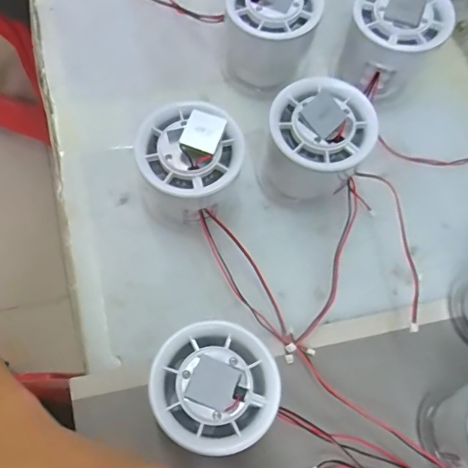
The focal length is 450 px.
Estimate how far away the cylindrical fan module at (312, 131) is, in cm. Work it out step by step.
Edge pixels: (318, 76), (318, 198)
Actual size: about 7.1 cm
Size in pixels = 198 - 76 = 122 px
Distance from the camera = focal length * actual size / size in pixels = 450 * 7.1 / 122 = 26.2 cm
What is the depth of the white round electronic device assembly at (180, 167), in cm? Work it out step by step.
Edge pixels: (188, 101), (188, 221)
Actual size: about 6.8 cm
Size in pixels = 221 - 101 = 120 px
Distance from the camera = focal length * actual size / size in pixels = 450 * 6.8 / 120 = 25.5 cm
